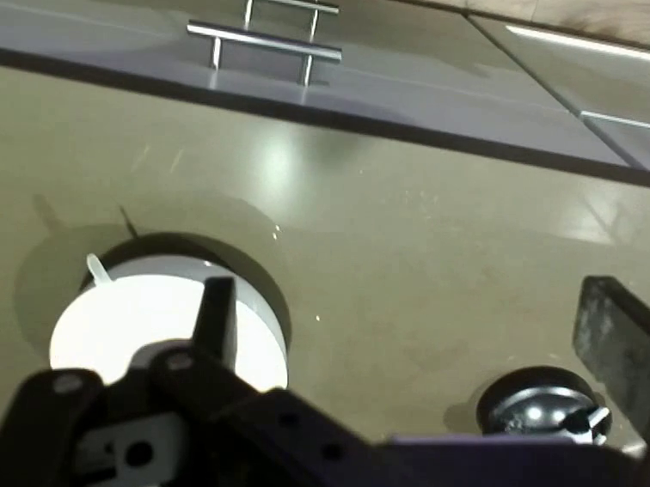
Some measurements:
(1) How much is the distance from the spot at pixel (x=586, y=28) to the spot at pixel (x=174, y=19)? (in millimetres) A rough figure will do. Leave out the unit.
Solution: 1007
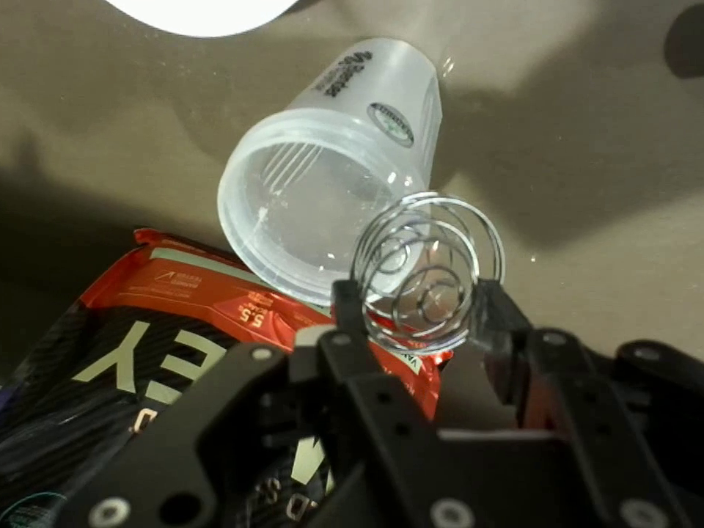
(2) How much is the distance from the spot at pixel (x=609, y=224) to the spot at pixel (x=576, y=50)? (in millimetres) A rough figure will do. Leave out the unit.
Solution: 111
